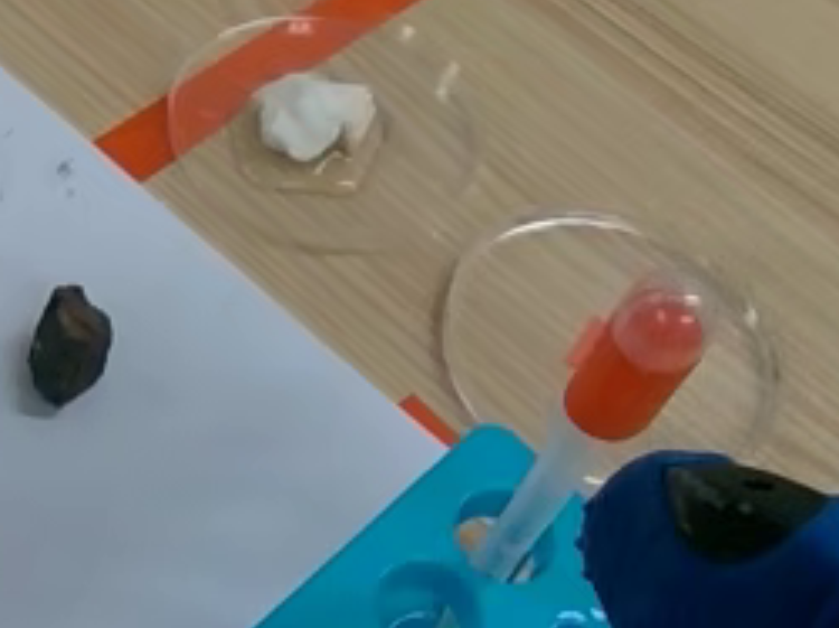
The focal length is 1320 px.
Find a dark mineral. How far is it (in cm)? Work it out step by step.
Position in the image: (72, 337)
Edges: (51, 404), (86, 299)
Apparent size = √((86 - 51)² + (404 - 299)²) = 111 px
True size ≈ 2.7 cm
Depth = focal length · true size / apparent size = 1320 · 2.7 / 111 = 32.1 cm
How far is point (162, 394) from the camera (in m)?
0.331
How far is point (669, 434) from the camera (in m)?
0.344
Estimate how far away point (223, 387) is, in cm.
33.4
